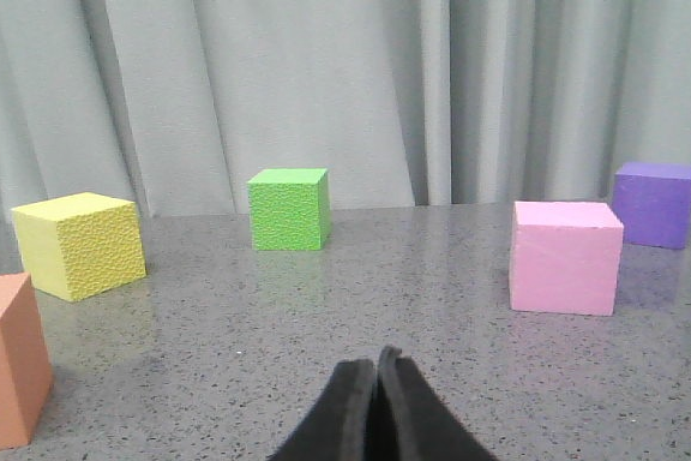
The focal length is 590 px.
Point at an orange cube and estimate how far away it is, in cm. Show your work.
Location: (19, 365)
Opposite edges: (20, 274), (20, 444)
Size in the image = 444 - 274 = 170 px
Actual size ≈ 8.1 cm
Depth = focal length * actual size / size in the image = 590 * 8.1 / 170 = 28.1 cm
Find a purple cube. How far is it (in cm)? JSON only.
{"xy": [652, 192], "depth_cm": 49.2}
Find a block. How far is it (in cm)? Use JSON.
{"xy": [80, 251], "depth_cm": 41.1}
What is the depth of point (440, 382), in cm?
30.6
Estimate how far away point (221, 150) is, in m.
0.620
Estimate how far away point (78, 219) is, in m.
0.405
